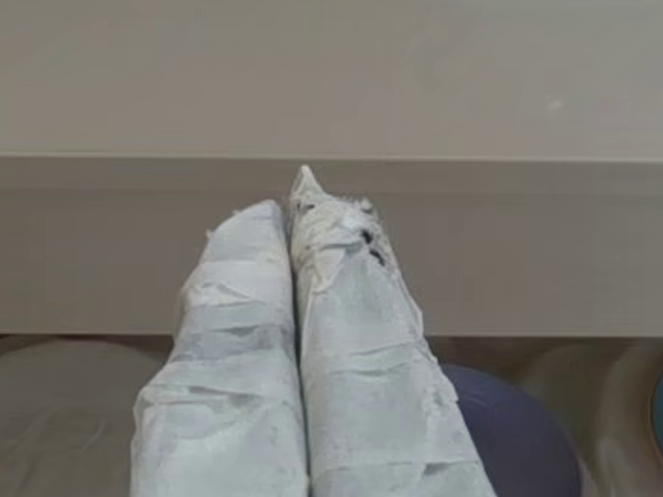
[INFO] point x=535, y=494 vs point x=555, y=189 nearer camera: point x=555, y=189
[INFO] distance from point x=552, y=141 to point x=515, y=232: 4 centimeters
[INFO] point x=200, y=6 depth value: 39 centimeters
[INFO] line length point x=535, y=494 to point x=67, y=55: 50 centimeters
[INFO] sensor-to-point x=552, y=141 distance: 35 centimeters
